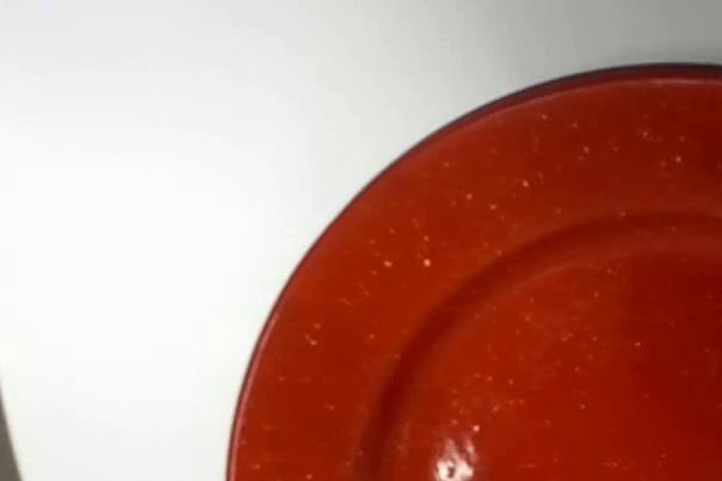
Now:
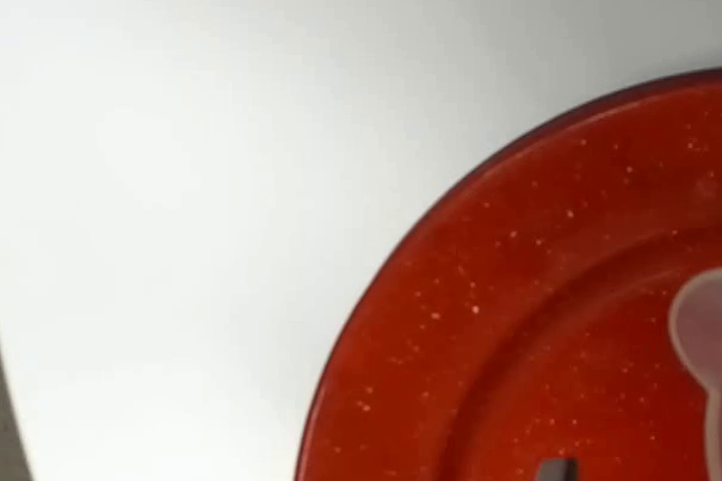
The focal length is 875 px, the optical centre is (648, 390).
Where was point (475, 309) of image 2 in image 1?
[426, 262]
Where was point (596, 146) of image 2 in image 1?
[558, 122]
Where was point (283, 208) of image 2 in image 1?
[259, 140]
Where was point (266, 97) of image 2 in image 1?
[255, 30]
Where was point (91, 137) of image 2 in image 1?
[82, 46]
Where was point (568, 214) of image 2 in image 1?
[525, 183]
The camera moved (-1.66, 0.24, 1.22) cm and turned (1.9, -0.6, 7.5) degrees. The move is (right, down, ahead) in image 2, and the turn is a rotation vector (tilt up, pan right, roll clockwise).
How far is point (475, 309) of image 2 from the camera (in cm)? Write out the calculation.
In image 1: (426, 262)
Lens distortion: small
Corrected for the turn = (426, 262) rotated by (-1.9, 0.6, -7.5) degrees = (424, 321)
Shift in x = 424 − 475 = -51 px
Pixels from centre = 424 − 648 = -224 px
Depth = (focal length × move right − pixels from centre × move ahead) / shift = (875 × (-1.66) − (-224) × 1.22) / (-51) = (-1452.5 − (-273.28)) / (-51) = -1179.22 / (-51) = 23.1 cm
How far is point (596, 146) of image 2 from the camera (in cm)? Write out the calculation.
In image 1: (558, 122)
Lens distortion: small
Corrected for the turn = (558, 122) rotated by (-1.9, 0.6, -7.5) degrees = (536, 167)
Shift in x = 536 − 596 = -60 px
Pixels from centre = 536 − 648 = -112 px
Depth = (focal length × move right − pixels from centre × move ahead) / shift = (875 × (-1.66) − (-112) × 1.22) / (-60) = (-1452.5 − (-136.64)) / (-60) = -1315.86 / (-60) = 21.9 cm
